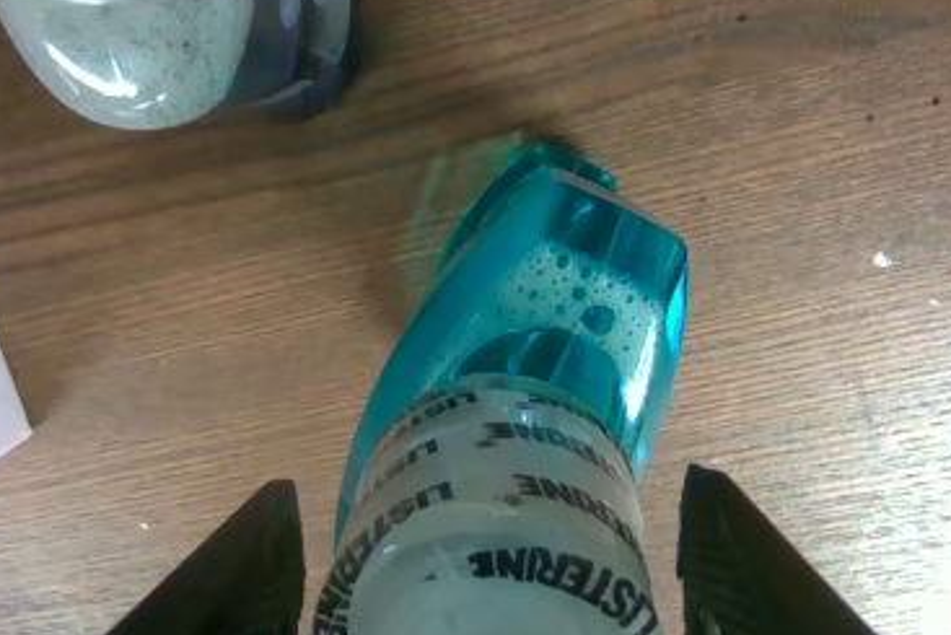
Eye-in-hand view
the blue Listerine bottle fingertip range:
3cm
